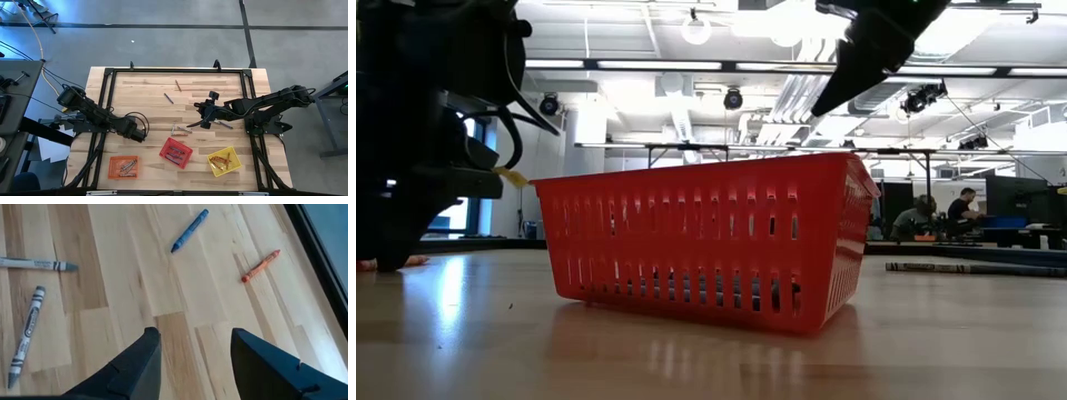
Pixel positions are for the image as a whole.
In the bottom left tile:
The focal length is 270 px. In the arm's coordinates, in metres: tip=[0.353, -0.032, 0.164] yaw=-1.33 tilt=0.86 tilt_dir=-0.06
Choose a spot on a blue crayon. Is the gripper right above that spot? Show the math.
Blue crayon: at (189, 231)
Spot straight below the gripper: (127, 388)
Offset right in the image ≈ 0.063 m
Offset up in the image ≈ 0.196 m
Image right, in the arm's axes = (cos(yaw), sin(yaw)) = (cos(-1.33), sin(-1.33)) = (0.238, -0.971)
Image up, in the arm's axes = (-sin(yaw), cos(yaw)) = (0.971, 0.238)
Move = offset right × image right + offset up × image up = 0.063 × (0.238, -0.971) + 0.196 × (0.971, 0.238) = (0.205, -0.015) m
New position = tip + move = (0.353, -0.032) + (0.205, -0.015) = (0.558, -0.047) m
Length of the move = √(0.205² + (-0.015)²) = 0.206 m
Lined up (within 0.02 m)? 0.206 ≥ 0.02, so no
